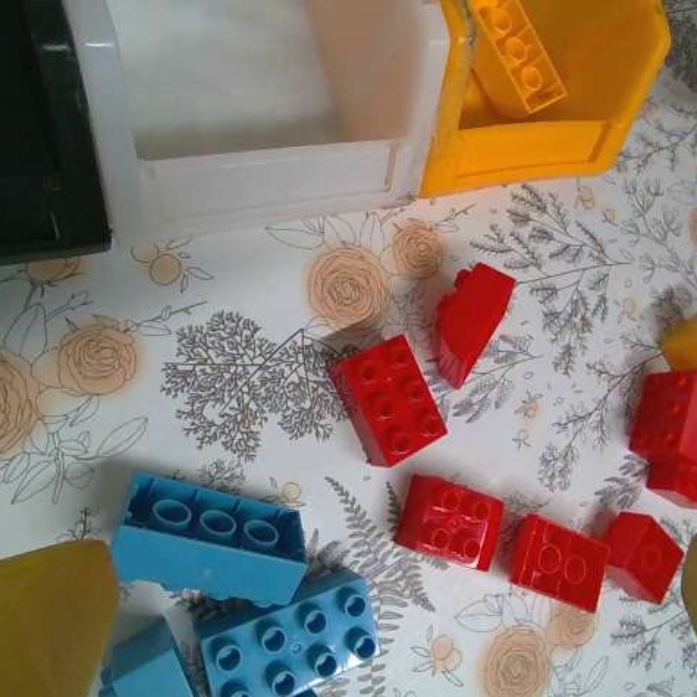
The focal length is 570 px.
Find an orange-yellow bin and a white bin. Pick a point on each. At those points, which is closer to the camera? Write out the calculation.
Orange-yellow bin: at (606, 44), depth ≈ 27.2 cm
White bin: at (244, 113), depth ≈ 24.4 cm
Compare the depths: 24.4 < 27.2
Closer to the camera: white bin
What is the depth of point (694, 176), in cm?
37.3
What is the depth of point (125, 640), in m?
0.201
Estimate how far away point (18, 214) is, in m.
0.171
